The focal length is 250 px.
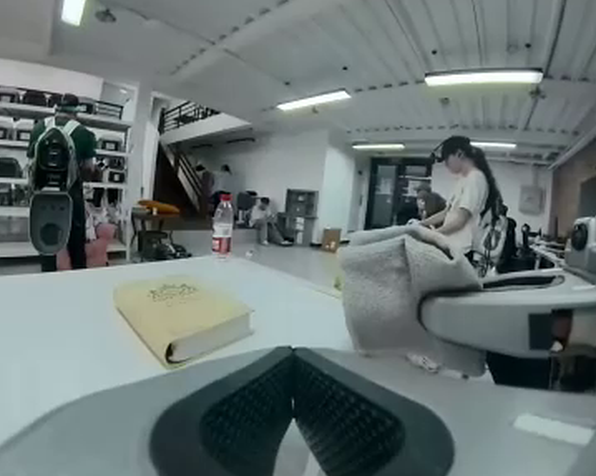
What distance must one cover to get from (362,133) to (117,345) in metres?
6.22

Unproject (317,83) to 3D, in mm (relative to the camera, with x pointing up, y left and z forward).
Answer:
(2507, -334, 3649)

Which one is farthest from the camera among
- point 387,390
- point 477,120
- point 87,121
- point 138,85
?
point 477,120

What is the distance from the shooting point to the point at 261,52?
279.4 centimetres

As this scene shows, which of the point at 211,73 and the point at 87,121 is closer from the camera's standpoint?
the point at 87,121

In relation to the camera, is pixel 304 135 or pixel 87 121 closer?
pixel 87 121

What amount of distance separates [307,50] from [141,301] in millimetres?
3452

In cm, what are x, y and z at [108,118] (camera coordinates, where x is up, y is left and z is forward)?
(159.3, 254.8, 266.5)

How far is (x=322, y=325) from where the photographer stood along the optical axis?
48.9 cm

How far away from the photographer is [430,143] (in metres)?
5.26

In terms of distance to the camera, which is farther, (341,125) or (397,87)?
(341,125)

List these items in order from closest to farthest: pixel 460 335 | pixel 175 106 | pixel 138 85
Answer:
pixel 460 335, pixel 138 85, pixel 175 106

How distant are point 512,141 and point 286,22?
4791 mm

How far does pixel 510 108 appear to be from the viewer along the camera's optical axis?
3.11 m

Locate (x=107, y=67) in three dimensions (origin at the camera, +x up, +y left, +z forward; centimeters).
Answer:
(251.4, 282.6, 267.4)

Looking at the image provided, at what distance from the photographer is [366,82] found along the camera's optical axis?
3.42m

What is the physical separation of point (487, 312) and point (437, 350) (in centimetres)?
5.1

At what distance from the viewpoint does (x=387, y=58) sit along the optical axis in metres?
2.70

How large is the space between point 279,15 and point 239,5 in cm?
42.5

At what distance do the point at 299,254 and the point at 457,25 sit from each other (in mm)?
4182

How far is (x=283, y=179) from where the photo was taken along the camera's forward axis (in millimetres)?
5722

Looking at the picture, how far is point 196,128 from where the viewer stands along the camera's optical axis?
528.8 cm

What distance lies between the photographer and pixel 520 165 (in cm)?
450.3
